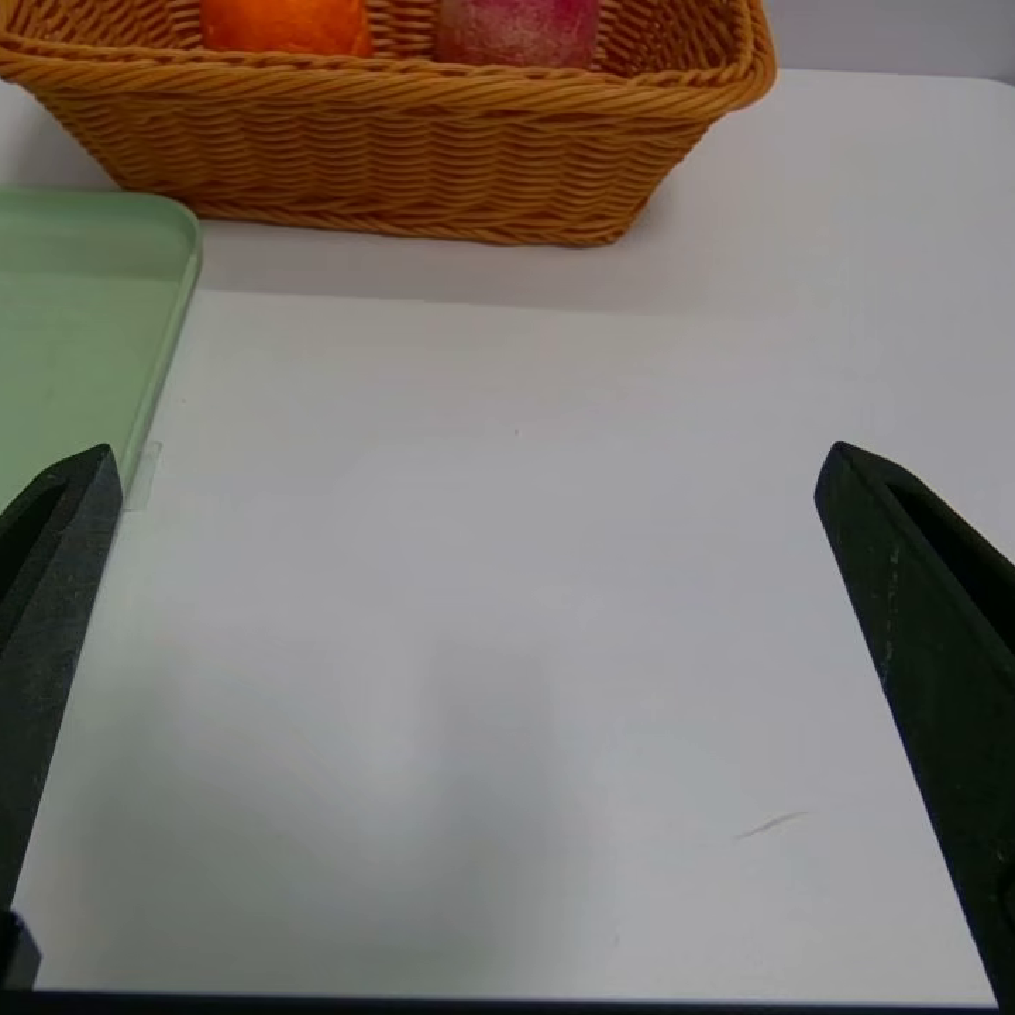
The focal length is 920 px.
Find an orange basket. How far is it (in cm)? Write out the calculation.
Position in the image: (408, 145)
Opposite edges: (61, 123), (711, 123)
Span in the image = 711 - 61 = 650 px
True span ≈ 24.3 cm
Distance from the camera = focal length × true span / span in the image = 920 × 24.3 / 650 = 34.4 cm
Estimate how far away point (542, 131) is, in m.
0.33
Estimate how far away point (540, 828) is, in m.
0.24
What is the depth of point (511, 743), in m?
0.26
